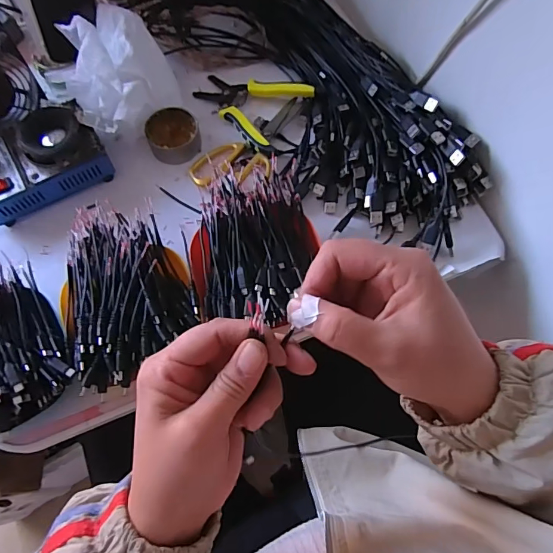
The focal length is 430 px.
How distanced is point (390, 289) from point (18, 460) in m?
0.586

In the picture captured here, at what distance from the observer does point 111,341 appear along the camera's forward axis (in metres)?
0.393

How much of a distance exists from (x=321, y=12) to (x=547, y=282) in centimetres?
44.3

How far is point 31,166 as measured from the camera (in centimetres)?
48.7

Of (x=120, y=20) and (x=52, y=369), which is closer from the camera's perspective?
(x=52, y=369)

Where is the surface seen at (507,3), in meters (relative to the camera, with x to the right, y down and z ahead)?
(0.201, -0.235, 0.407)

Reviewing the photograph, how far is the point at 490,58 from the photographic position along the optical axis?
1.462ft

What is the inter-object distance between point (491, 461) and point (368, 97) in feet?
1.445

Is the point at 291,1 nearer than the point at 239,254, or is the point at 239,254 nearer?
the point at 239,254

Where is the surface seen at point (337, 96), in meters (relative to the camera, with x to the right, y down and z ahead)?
(0.073, -0.215, 0.550)

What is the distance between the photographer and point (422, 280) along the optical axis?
0.729 feet

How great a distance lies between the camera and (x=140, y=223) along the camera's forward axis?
18.06 inches

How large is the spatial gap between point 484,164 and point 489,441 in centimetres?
35.7

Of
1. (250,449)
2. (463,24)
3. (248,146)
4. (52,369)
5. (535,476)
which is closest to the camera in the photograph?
(535,476)

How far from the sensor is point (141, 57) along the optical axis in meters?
0.538

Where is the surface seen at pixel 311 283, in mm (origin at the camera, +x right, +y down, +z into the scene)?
(19, 5, 234)

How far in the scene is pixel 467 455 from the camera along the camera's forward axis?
0.247 metres

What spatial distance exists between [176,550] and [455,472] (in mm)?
174

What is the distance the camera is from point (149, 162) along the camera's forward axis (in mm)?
550

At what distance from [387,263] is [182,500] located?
6.49 inches

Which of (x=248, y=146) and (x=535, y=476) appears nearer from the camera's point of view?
(x=535, y=476)

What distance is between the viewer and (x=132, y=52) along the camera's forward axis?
53.4cm

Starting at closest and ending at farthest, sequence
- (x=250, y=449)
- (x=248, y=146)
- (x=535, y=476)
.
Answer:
1. (x=535, y=476)
2. (x=248, y=146)
3. (x=250, y=449)
